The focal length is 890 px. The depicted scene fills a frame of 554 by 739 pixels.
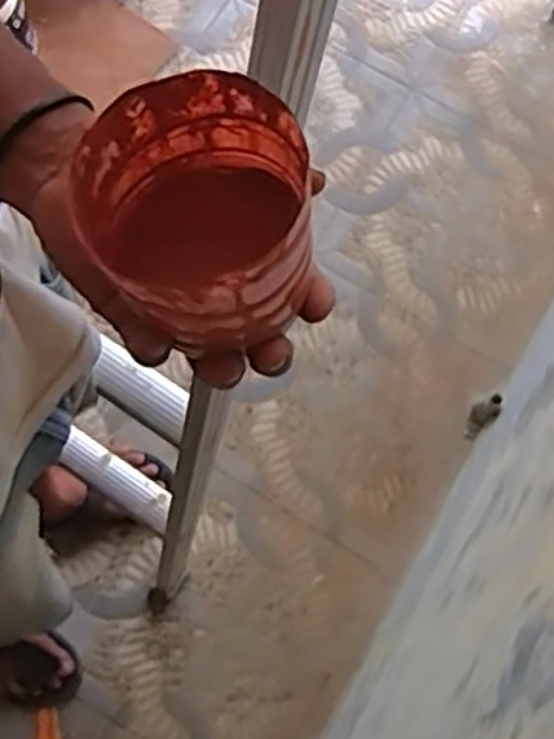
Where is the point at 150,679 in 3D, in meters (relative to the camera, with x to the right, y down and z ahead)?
(-0.193, 0.465, 1.388)

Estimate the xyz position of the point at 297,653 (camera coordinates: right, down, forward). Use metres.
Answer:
(0.030, 0.432, 1.415)

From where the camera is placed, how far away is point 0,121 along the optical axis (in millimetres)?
421

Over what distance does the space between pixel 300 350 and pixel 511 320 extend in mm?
369

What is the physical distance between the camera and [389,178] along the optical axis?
1593mm

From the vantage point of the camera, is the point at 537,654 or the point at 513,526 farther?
the point at 513,526

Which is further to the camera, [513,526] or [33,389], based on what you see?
[513,526]

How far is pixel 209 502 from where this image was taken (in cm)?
144.8

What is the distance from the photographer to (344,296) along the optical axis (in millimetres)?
1515

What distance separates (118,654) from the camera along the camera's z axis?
1388 millimetres

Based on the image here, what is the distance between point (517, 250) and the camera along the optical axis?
1555mm

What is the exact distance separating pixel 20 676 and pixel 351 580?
0.520 metres

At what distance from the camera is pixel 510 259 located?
1.550 metres

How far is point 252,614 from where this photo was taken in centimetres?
141.4

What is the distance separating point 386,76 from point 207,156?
1.357m

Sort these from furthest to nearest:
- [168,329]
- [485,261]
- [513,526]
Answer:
[485,261]
[513,526]
[168,329]

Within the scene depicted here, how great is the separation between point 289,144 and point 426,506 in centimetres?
120.1

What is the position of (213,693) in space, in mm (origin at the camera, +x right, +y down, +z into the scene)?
(-96, 480, 1379)

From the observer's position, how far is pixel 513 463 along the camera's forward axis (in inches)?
46.47

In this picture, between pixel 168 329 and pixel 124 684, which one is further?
pixel 124 684

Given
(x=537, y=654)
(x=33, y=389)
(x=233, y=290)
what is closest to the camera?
(x=233, y=290)

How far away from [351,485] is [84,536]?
1.416 feet

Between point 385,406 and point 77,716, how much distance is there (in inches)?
26.41
